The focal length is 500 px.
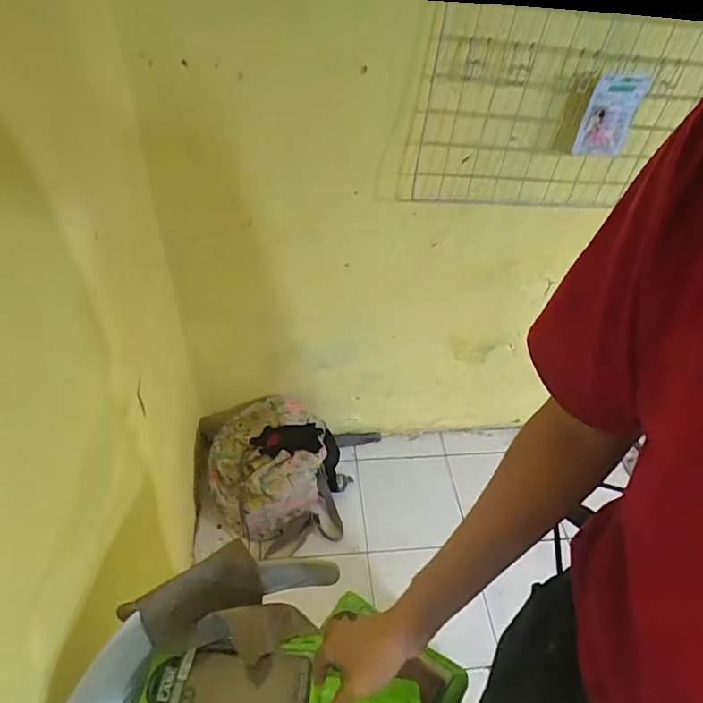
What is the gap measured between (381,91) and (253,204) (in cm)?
32.0

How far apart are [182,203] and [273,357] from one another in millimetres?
465

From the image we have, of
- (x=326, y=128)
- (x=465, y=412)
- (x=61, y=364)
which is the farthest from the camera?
(x=465, y=412)

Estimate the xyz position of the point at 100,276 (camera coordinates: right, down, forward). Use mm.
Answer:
(-517, -154, 1032)

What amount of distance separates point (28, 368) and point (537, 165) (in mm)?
981

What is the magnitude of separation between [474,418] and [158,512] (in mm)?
980

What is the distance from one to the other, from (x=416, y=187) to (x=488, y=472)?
965 millimetres

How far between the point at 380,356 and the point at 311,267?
0.348m

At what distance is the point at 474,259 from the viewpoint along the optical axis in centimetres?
119.3

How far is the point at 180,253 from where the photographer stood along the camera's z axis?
1054 mm

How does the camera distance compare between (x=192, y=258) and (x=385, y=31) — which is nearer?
(x=385, y=31)

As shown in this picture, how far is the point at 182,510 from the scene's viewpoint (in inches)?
51.18

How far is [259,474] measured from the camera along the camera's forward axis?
126.0 cm

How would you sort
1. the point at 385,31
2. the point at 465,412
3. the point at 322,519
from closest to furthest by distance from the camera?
1. the point at 385,31
2. the point at 322,519
3. the point at 465,412

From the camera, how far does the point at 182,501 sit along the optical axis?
1.297 m

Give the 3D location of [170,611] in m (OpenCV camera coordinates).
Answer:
(-0.222, 0.318, 0.613)

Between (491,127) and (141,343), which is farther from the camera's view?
(141,343)

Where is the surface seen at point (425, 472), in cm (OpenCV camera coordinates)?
(23.0, 37.7, 155.7)

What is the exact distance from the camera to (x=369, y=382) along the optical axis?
1434 millimetres

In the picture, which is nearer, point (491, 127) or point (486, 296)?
point (491, 127)

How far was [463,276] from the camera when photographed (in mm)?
1232

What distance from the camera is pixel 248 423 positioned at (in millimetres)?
1433

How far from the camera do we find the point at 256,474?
126.5 cm
